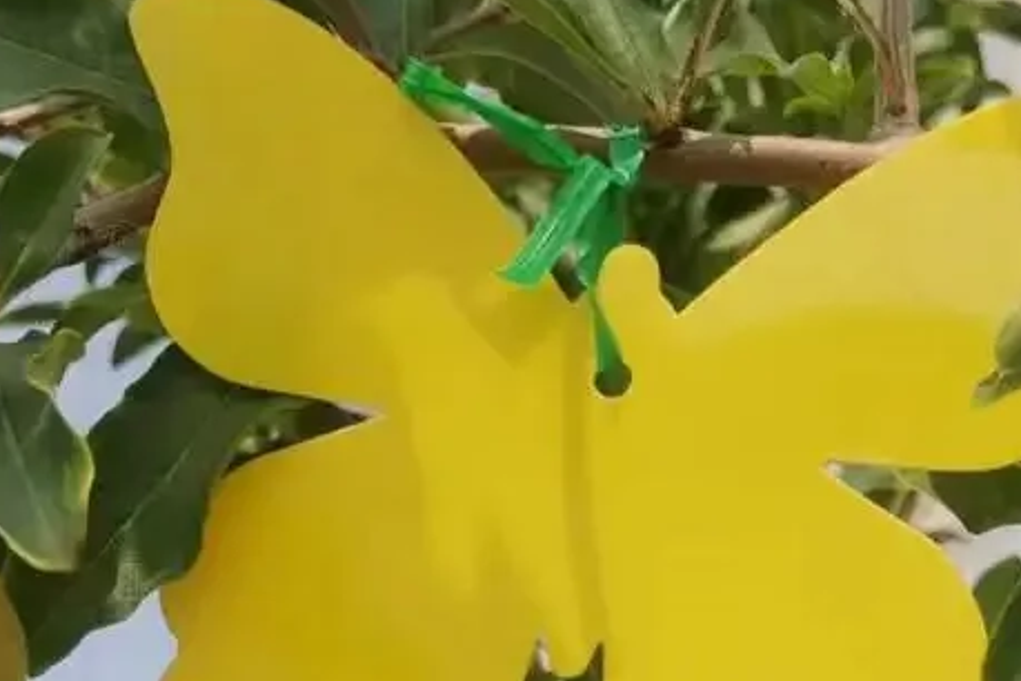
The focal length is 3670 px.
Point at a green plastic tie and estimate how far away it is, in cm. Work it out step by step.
Position in the image: (566, 212)
Endpoints: (425, 58), (632, 381)
Size in the image = sqrt((632 - 425)**2 + (381 - 58)**2) = 384 px
Physical size ~ 5.4 cm
Depth = focal length * physical size / size in the image = 3670 * 5.4 / 384 = 51.6 cm
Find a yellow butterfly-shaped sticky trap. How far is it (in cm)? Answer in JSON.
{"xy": [592, 484], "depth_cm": 51.3}
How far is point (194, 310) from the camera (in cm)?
50.0
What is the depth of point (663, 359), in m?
0.51
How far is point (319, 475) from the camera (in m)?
0.51
